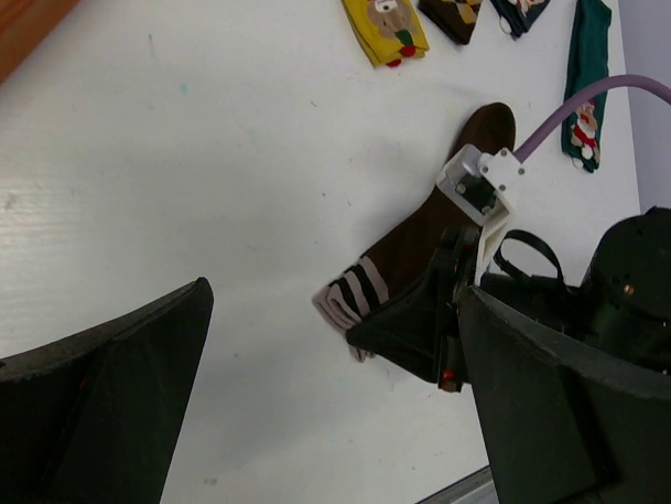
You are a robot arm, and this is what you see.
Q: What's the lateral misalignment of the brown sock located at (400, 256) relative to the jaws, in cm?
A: right 4.8
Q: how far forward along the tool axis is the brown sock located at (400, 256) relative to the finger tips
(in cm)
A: 15.7
